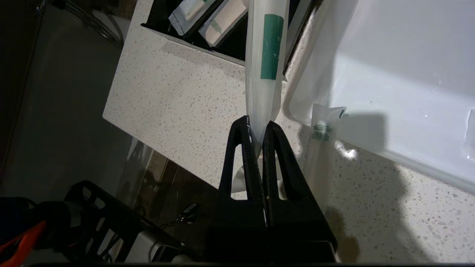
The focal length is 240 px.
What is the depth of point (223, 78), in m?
0.344
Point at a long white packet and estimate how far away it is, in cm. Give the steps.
Position in the image: (325, 116)
Opposite edges: (306, 154), (332, 158)
Apparent size = √((332 − 306)² + (158 − 154)²) = 26 px
Real size ≈ 3.0 cm
Distance = focal length × real size / apparent size = 240 × 3.0 / 26 = 27.7 cm
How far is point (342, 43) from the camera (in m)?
0.284
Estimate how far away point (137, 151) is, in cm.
73.0
